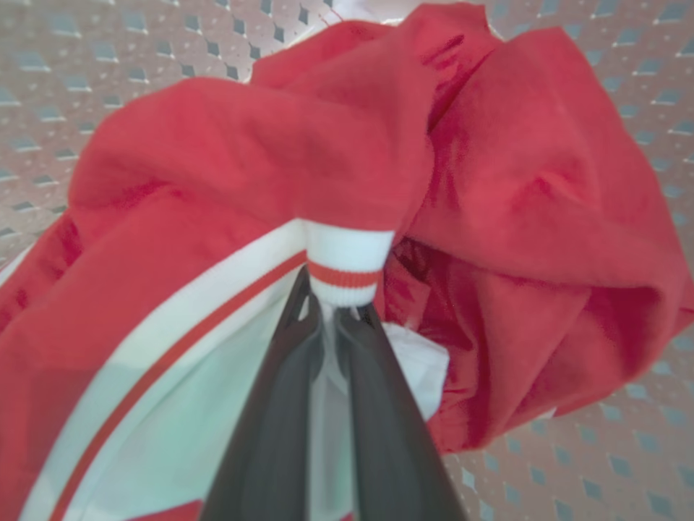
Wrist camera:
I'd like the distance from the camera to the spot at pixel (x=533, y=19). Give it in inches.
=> 4.7
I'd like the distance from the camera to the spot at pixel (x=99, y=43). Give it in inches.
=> 3.5
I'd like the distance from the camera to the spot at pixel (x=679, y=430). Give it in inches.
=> 4.4
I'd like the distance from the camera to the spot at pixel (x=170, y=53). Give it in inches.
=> 4.2
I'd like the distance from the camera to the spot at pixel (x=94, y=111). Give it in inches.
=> 4.1
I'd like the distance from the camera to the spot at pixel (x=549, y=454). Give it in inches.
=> 5.4
